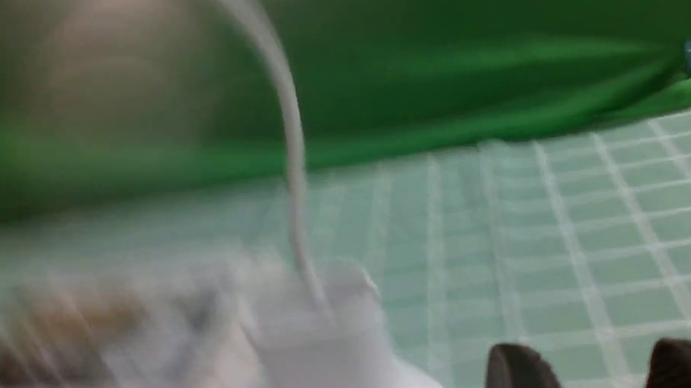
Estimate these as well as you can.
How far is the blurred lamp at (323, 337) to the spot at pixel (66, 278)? 40.6 cm
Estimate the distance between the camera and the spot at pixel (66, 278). 64.9 cm
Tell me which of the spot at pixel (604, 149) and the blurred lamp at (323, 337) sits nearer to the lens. the blurred lamp at (323, 337)
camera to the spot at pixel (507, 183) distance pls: 58.6 cm
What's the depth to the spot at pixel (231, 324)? 46.1 cm
